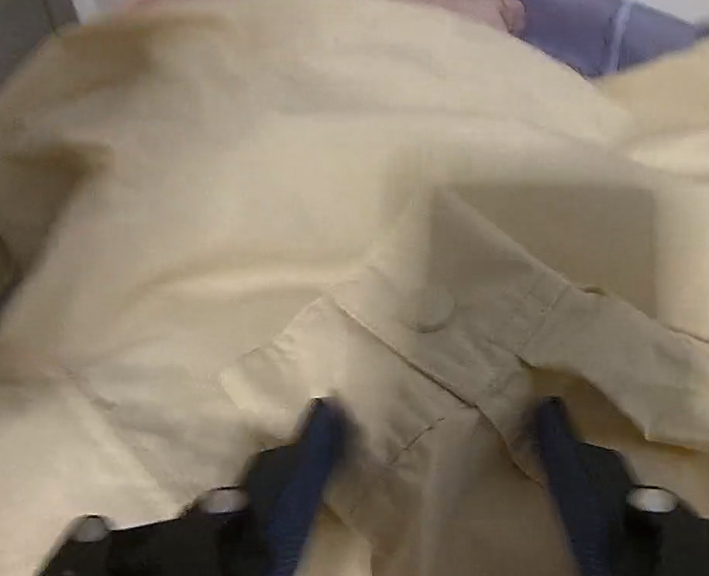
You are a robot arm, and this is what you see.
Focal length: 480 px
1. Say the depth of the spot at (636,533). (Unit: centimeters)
5.9
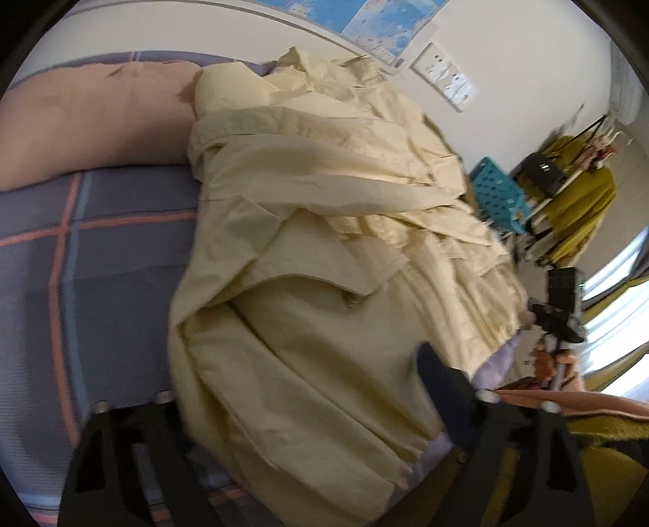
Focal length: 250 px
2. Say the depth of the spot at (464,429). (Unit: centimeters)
6.6
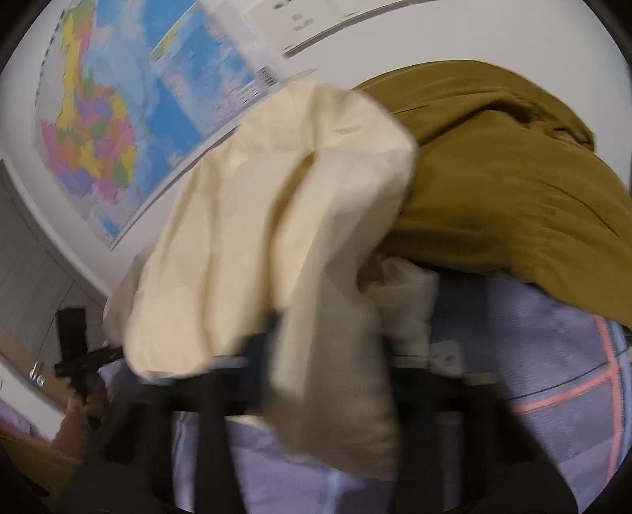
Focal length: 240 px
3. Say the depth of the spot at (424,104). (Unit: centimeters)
14.8
